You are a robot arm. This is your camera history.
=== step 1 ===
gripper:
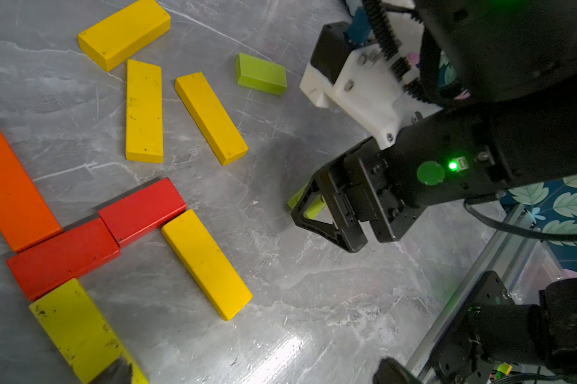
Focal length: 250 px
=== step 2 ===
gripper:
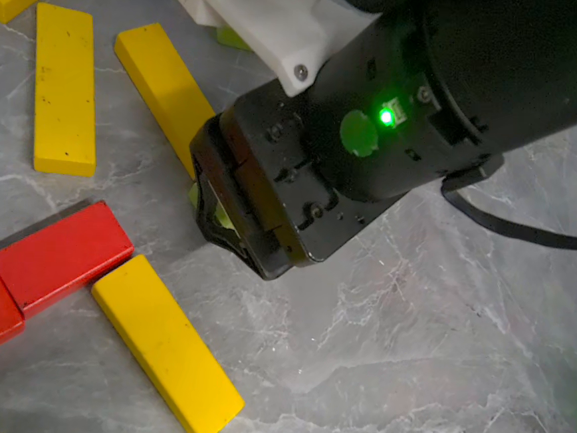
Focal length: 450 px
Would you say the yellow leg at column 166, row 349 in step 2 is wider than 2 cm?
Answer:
yes
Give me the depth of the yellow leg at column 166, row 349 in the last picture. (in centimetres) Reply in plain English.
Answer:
Looks like 21.9 cm.
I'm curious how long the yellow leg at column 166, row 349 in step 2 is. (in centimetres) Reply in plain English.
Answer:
About 9.0 cm, I think.
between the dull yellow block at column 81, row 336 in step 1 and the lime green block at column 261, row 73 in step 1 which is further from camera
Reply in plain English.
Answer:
The lime green block, by depth.
